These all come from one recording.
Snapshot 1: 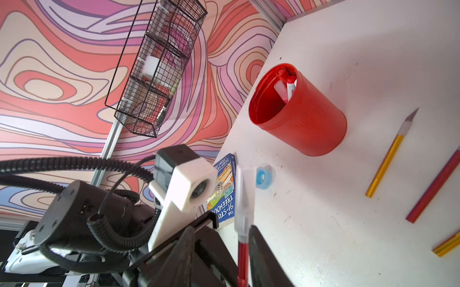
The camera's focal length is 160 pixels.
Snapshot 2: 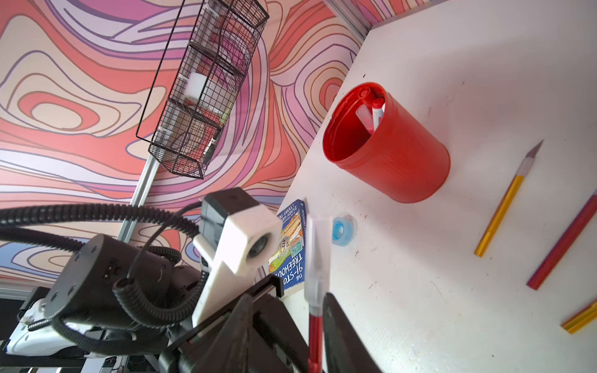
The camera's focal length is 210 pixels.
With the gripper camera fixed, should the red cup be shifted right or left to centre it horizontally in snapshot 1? left
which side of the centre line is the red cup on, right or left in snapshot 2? right
